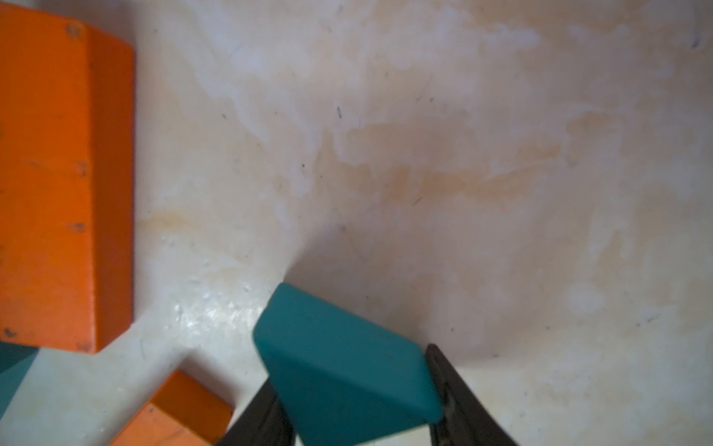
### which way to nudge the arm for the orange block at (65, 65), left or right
That's left.

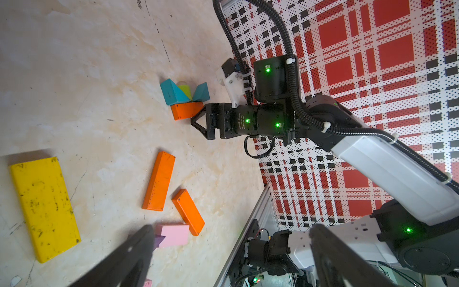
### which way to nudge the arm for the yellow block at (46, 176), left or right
That's left.

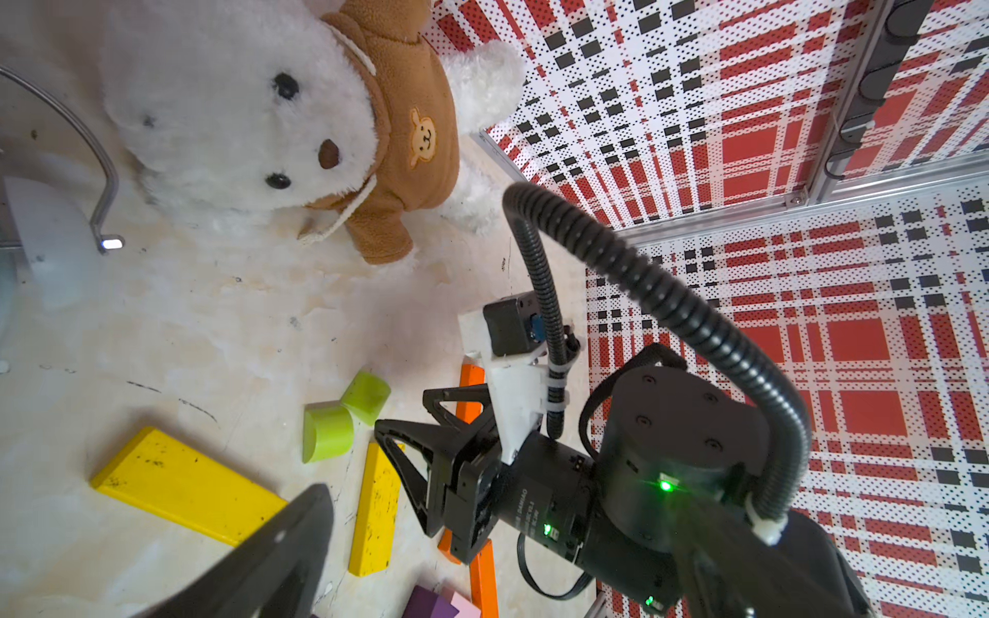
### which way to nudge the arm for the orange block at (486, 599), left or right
That's left.

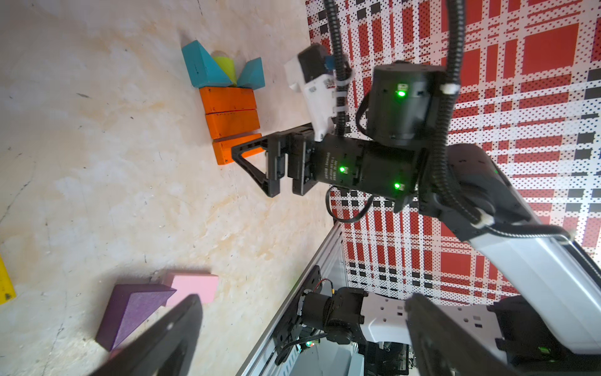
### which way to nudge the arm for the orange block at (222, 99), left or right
That's left.

